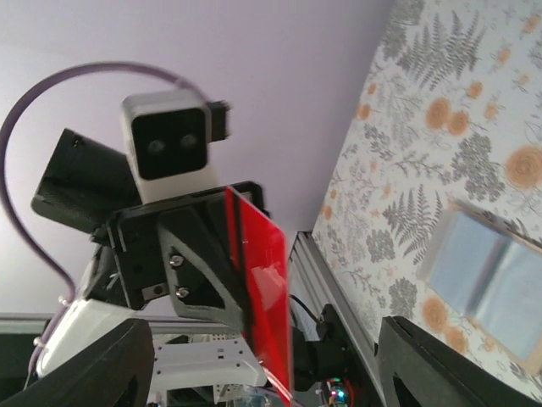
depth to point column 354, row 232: 0.63 metres
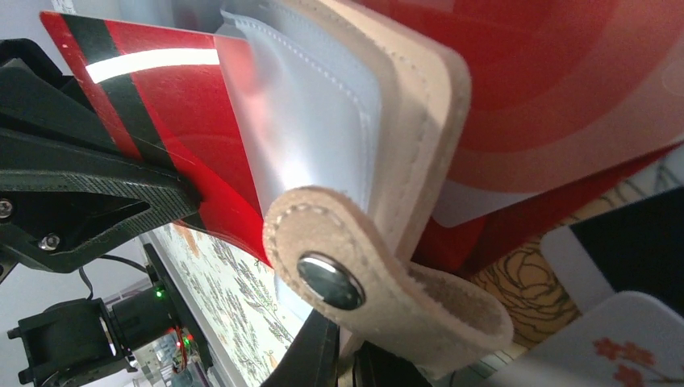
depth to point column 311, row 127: 0.07 metres
